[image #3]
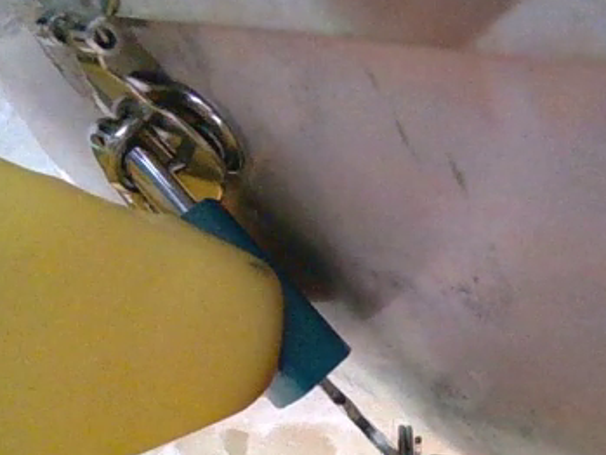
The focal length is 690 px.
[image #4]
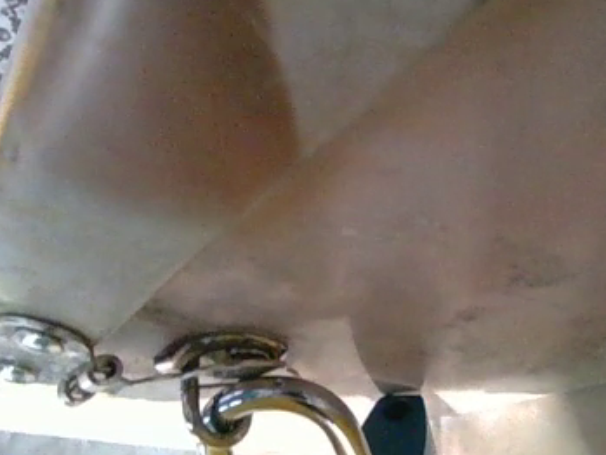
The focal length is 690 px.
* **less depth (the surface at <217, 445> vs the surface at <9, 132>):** the surface at <9, 132>
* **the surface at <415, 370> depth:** 0.105 m
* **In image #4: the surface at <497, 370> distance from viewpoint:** 0.100 m
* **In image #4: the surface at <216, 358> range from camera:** 0.098 m
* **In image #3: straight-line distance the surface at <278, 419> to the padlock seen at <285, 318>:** 0.113 m
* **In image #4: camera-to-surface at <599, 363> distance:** 0.091 m
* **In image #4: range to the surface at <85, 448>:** 0.373 m
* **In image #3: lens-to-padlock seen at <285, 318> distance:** 0.083 m
